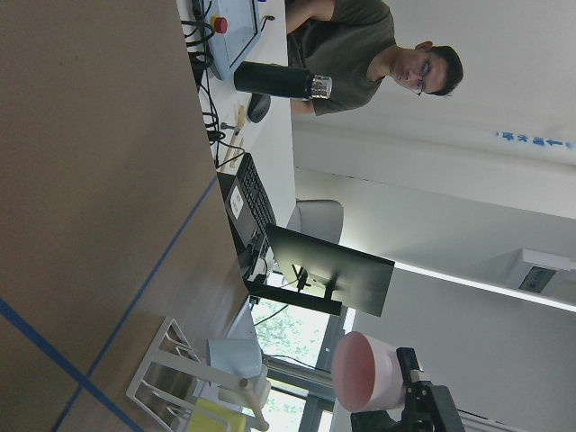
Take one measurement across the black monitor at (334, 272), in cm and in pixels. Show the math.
True size ≈ 31.5 cm
Edge pixels: (274, 254), (387, 289)
Size in pixels = √((387 - 274)² + (289 - 254)²) = 118 px
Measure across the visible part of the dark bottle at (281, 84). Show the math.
True size ≈ 6.5 cm
Edge pixels: (280, 95), (284, 67)
Size in pixels = √((284 - 280)² + (95 - 67)²) = 28 px
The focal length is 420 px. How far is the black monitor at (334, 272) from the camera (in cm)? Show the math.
Depth = focal length × true size / size in pixels = 420 × 31.5 / 118 = 112.1 cm
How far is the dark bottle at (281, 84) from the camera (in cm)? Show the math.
Depth = focal length × true size / size in pixels = 420 × 6.5 / 28 = 97.5 cm
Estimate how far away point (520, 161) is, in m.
2.340
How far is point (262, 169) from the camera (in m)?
1.316
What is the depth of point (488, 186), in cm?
225.8
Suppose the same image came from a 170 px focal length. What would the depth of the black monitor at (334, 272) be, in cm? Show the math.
Depth = focal length × true size / size in pixels = 170 × 31.5 / 118 = 45.4 cm
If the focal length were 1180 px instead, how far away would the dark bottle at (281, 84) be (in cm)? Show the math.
Depth = focal length × true size / size in pixels = 1180 × 6.5 / 28 = 273.9 cm
